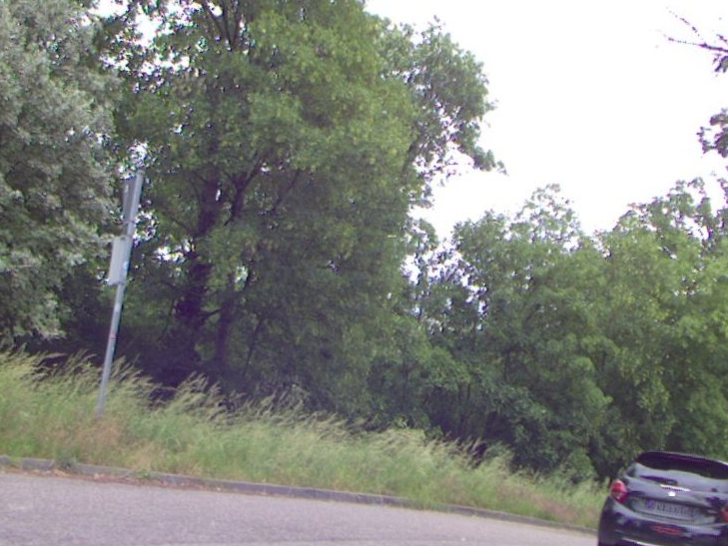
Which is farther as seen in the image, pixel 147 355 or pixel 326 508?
pixel 147 355

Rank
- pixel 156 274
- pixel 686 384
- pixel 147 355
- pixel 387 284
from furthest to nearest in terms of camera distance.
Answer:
pixel 686 384 > pixel 147 355 > pixel 387 284 > pixel 156 274

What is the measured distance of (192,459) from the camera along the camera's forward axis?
11.7 meters

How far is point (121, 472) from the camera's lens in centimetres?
1086

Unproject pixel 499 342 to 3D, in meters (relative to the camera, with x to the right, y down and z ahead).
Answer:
(4.71, 2.35, 34.50)

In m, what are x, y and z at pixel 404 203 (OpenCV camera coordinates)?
(1.01, -1.68, 25.07)

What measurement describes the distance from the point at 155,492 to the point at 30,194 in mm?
8221

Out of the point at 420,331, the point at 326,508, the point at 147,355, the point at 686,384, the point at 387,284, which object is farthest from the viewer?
the point at 686,384

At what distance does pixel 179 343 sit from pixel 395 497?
1232 cm

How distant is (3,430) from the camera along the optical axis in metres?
10.4

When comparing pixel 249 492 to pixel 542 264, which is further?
pixel 542 264

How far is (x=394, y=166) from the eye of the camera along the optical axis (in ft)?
60.9

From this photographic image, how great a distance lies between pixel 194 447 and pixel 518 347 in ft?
81.1

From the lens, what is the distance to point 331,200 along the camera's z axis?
20.1m

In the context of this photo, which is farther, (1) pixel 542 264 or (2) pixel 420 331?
(1) pixel 542 264

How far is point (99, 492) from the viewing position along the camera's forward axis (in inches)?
374

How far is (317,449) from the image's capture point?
13975 mm

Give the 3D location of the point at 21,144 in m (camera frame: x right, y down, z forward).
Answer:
(-5.30, -1.92, 15.18)

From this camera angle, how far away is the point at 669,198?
68744 millimetres

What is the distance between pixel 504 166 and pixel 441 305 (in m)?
20.9

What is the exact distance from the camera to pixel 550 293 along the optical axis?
34.6 meters

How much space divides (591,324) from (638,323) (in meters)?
3.12

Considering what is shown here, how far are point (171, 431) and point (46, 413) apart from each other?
1.66m
